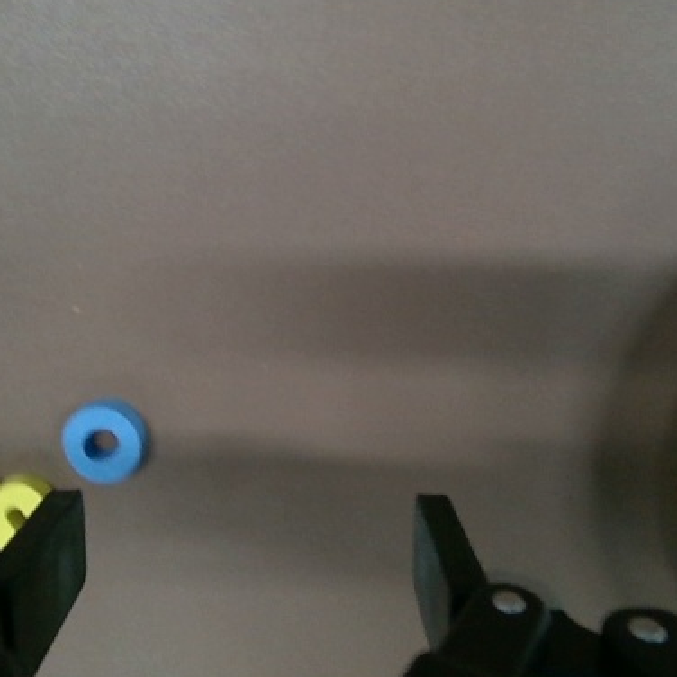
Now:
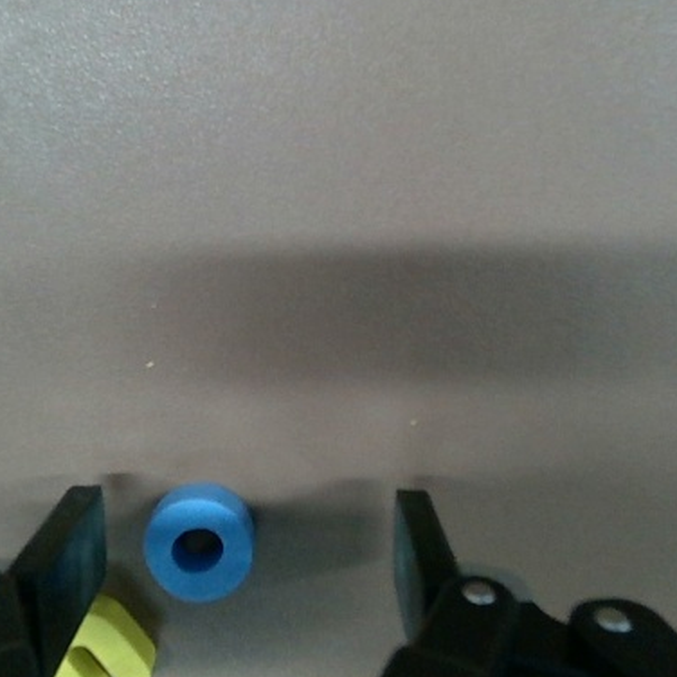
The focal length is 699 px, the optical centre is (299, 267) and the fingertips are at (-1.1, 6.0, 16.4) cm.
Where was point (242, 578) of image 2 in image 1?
[131, 469]
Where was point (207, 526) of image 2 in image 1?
[110, 429]
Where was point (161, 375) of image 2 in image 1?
[86, 318]
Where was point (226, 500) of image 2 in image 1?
[126, 412]
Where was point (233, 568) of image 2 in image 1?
[124, 460]
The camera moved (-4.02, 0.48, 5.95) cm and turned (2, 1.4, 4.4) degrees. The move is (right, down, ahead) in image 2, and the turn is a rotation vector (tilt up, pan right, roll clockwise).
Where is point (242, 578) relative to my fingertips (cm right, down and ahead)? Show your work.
Match in image 1: (131, 469)
Lens distortion: small
Corrected for the turn = (131, 469) rotated by (-2, -1.4, -4.4) degrees = (128, 510)
Shift in x = 128 - 242 = -114 px
Pixels from centre = 128 - 299 = -171 px
Depth = (focal length * move right - pixels from centre * move ahead) / shift = (699 * (-4.02) - (-171) * 5.95) / (-114) = (-2809.98 - (-1017.45)) / (-114) = -1792.53 / (-114) = 15.7 cm
Right of the camera = (x - centre x) * depth / focal length = (242 - 299) * 15.7 / 699 = -1.3 cm
Down from the camera = (y - centre y) * depth / focal length = (578 - 267) * 15.7 / 699 = 7.0 cm
From the fingertips = (right, down, depth) - fingertips = (-1.3, 7.0, 15.7) - (-1.1, 6.0, 16.4) = (-0.2, 1.0, -0.7) cm
Between the fingers? yes
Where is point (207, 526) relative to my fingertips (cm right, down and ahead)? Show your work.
Match in image 1: (110, 429)
Lens distortion: small
Corrected for the turn = (110, 429) rotated by (-2, -1.4, -4.4) degrees = (104, 471)
Shift in x = 104 - 207 = -103 px
Pixels from centre = 104 - 299 = -195 px
Depth = (focal length * move right - pixels from centre * move ahead) / shift = (699 * (-4.02) - (-195) * 5.95) / (-103) = (-2809.98 - (-1160.25)) / (-103) = -1649.73 / (-103) = 16.0 cm
Right of the camera = (x - centre x) * depth / focal length = (207 - 299) * 16.0 / 699 = -2.1 cm
Down from the camera = (y - centre y) * depth / focal length = (526 - 267) * 16.0 / 699 = 5.9 cm
From the fingertips = (right, down, depth) - fingertips = (-2.1, 5.9, 16.0) - (-1.1, 6.0, 16.4) = (-1.0, -0.1, -0.4) cm
Between the fingers? yes
